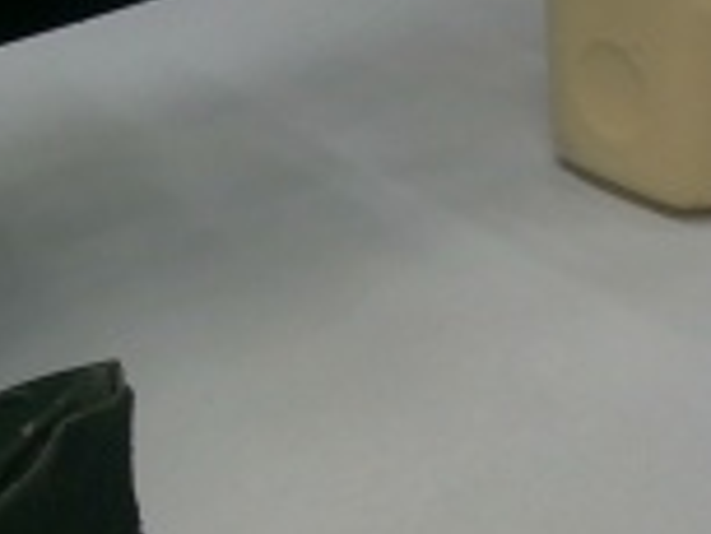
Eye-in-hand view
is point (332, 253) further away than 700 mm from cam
No.
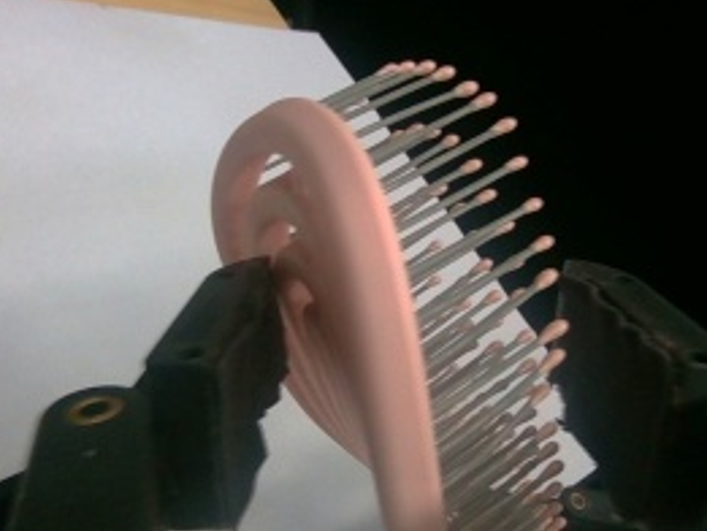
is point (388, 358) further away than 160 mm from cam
No.
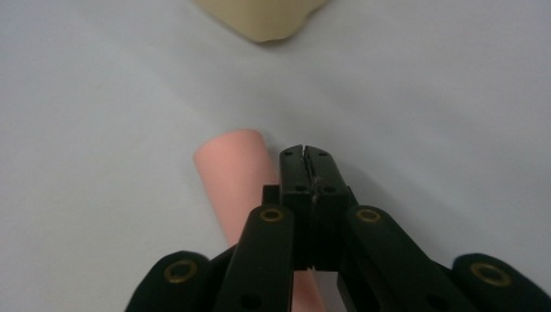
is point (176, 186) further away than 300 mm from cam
No.
